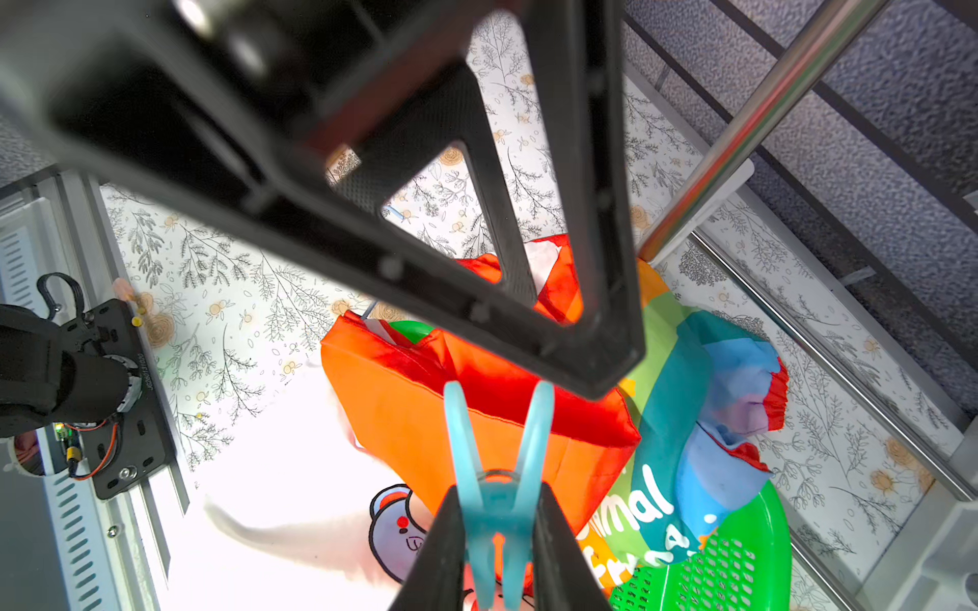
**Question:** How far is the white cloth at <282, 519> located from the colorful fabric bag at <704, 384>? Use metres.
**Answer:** ~0.314 m

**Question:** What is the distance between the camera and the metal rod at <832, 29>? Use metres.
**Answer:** ~0.153 m

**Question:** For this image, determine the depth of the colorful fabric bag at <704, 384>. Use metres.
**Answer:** ~0.250 m

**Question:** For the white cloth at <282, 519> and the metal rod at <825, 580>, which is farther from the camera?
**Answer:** the metal rod

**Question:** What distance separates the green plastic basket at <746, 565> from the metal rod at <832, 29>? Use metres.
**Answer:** ~0.326 m

